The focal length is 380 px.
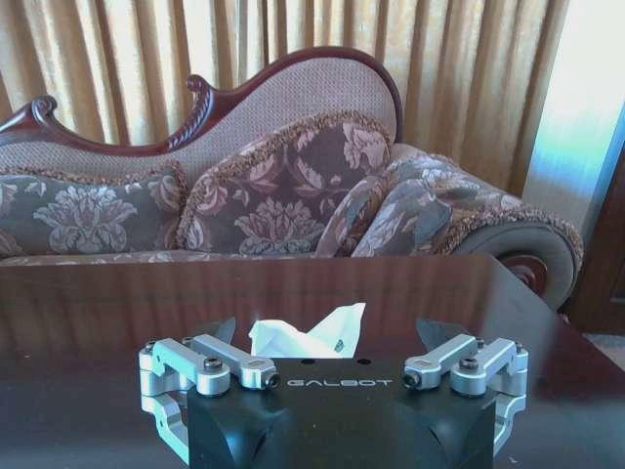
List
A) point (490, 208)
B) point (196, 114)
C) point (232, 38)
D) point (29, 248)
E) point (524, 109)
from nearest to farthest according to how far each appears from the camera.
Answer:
1. point (490, 208)
2. point (29, 248)
3. point (196, 114)
4. point (232, 38)
5. point (524, 109)

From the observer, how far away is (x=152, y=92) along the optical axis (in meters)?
1.904

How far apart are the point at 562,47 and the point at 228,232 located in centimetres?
162.3

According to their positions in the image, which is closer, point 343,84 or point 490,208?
point 490,208

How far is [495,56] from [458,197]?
5.098ft

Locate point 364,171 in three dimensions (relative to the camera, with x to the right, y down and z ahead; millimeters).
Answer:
(190, -222, 1297)

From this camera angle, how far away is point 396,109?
5.027 ft

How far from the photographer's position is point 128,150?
1.489 meters

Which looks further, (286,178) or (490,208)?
(286,178)

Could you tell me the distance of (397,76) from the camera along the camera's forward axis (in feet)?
6.580

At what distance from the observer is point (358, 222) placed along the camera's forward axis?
998mm

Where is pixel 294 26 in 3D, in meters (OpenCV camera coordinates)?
(-0.071, -1.047, 1.891)

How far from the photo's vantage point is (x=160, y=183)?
4.375ft

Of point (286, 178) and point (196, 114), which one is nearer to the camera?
point (286, 178)

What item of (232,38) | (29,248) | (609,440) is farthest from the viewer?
(232,38)

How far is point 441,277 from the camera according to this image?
1.338 feet

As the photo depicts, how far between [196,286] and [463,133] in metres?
2.113

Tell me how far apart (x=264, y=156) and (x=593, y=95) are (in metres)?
1.303

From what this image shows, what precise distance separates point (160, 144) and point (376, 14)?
125.4cm

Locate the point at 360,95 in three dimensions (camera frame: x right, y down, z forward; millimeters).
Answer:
(197, -537, 1442)

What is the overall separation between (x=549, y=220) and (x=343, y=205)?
0.512 meters

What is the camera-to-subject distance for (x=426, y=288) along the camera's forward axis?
38.6 centimetres

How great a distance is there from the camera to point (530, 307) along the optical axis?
1.179 ft
